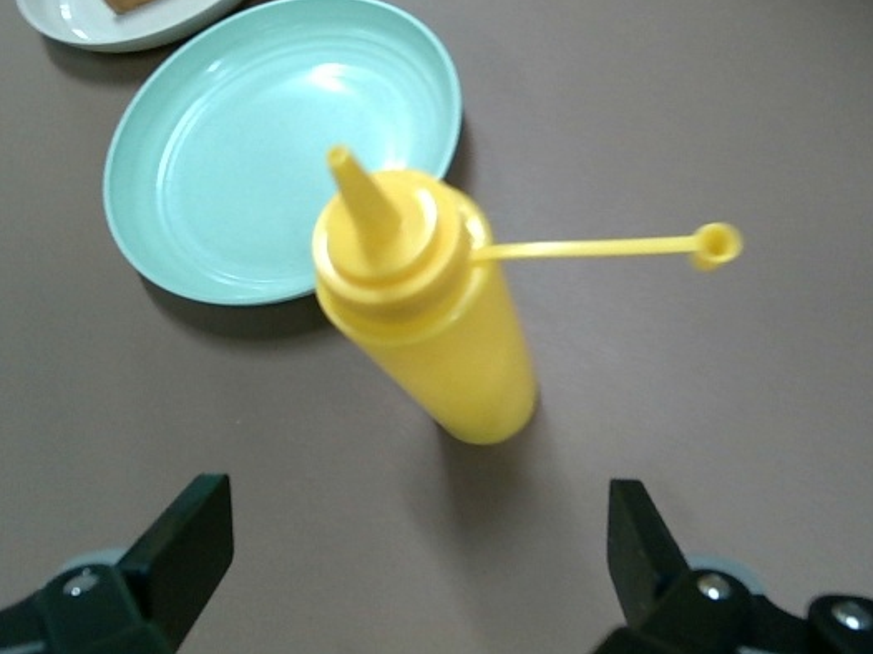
> Answer down or up: on screen, which way is the plate at [219, 183] from the bottle? Answer in JSON.
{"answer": "up"}
> Quick question: does the plate at [219, 183] need to move left to line up with the motionless gripper? Answer in JSON.
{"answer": false}
> If the plate at [219, 183] stays put, which way does the bottle go to reach it, right or left? Answer in JSON.
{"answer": "left"}
